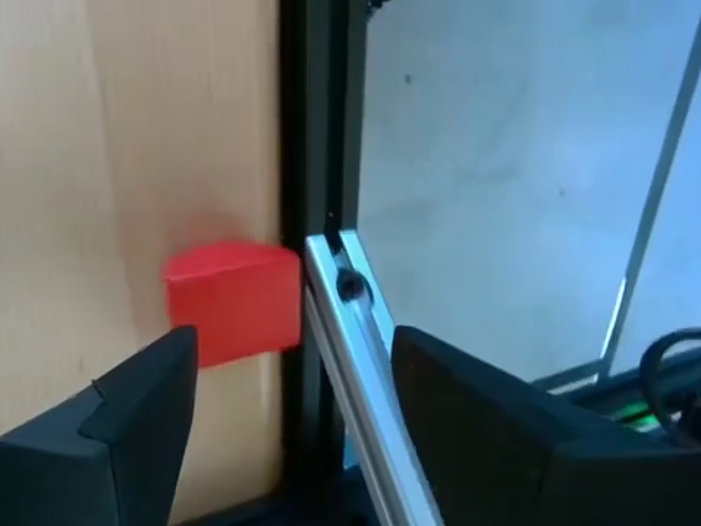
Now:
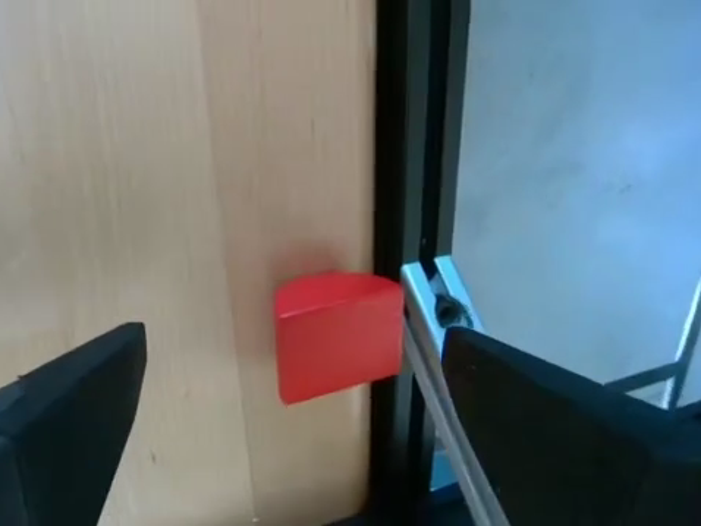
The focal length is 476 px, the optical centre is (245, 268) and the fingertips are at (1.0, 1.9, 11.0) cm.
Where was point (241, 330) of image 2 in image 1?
[138, 297]
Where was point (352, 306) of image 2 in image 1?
[250, 275]
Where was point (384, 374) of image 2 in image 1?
[286, 344]
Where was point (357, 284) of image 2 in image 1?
[255, 253]
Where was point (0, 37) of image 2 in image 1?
out of view
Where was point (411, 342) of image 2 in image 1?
[315, 314]
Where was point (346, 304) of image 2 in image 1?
[243, 271]
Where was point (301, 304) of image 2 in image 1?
[195, 269]
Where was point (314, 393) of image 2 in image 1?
[214, 361]
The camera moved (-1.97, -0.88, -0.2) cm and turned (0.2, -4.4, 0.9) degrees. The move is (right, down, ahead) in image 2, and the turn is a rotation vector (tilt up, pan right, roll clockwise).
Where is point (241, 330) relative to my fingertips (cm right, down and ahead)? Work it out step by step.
Match in image 1: (138, 297)
Lens distortion: small
Corrected for the turn = (138, 297) rotated by (-0.2, 4.4, -0.9) degrees = (176, 300)
Disparity in x = 176 - 241 = -65 px
Pixels from centre = 176 - 245 = -69 px
Depth = (focal length × move right - pixels from centre × move ahead) / disparity = (476 × (-1.97) - (-69) × (-0.2)) / (-65) = (-937.72 - 13.8) / (-65) = -951.52 / (-65) = 14.6 cm
Right of the camera = (x - centre x) × depth / focal length = (241 - 245) × 14.6 / 476 = -0.1 cm
Down from the camera = (y - centre y) × depth / focal length = (330 - 268) × 14.6 / 476 = 1.9 cm
Offset = (right, down, depth) - fingertips = (-0.1, 1.9, 14.6) - (1.0, 1.9, 11.0) = (-1.1, 0.0, 3.6) cm
Between the fingers? no
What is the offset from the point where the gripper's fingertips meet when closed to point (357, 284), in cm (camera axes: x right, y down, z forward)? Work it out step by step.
Match in image 1: (255, 253)
Lens distortion: small
Corrected for the turn = (255, 253) rotated by (-0.2, 4.4, -0.9) degrees = (291, 254)
Disparity in x = 291 - 357 = -66 px
Pixels from centre = 291 - 245 = 46 px
Depth = (focal length × move right - pixels from centre × move ahead) / disparity = (476 × (-1.97) - 46 × (-0.2)) / (-66) = (-937.72 - (-9.2)) / (-66) = -928.52 / (-66) = 14.1 cm
Right of the camera = (x - centre x) × depth / focal length = (357 - 245) × 14.1 / 476 = 3.3 cm
Down from the camera = (y - centre y) × depth / focal length = (284 - 268) × 14.1 / 476 = 0.5 cm
Offset = (right, down, depth) - fingertips = (3.3, 0.5, 14.1) - (1.0, 1.9, 11.0) = (2.3, -1.4, 3.1) cm
Between the fingers? no
